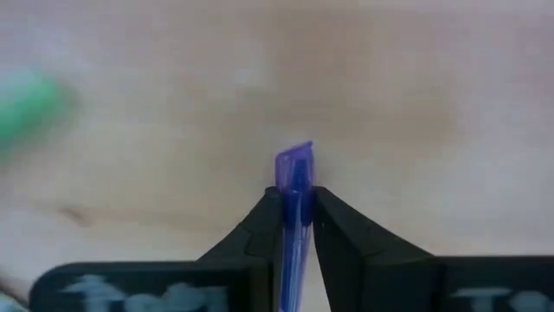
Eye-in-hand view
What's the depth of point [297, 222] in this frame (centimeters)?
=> ~10.2 cm
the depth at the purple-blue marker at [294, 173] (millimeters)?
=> ~101 mm
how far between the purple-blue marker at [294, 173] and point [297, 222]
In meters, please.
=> ~0.018 m
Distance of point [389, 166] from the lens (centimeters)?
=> ~10.8 cm
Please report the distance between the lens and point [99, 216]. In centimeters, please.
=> ~13.0 cm
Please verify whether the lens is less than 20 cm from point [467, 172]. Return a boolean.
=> true
